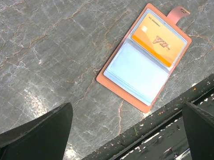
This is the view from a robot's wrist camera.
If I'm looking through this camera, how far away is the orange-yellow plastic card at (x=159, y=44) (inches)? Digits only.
12.5
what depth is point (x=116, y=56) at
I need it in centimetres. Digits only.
30.2
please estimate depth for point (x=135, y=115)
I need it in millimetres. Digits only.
320
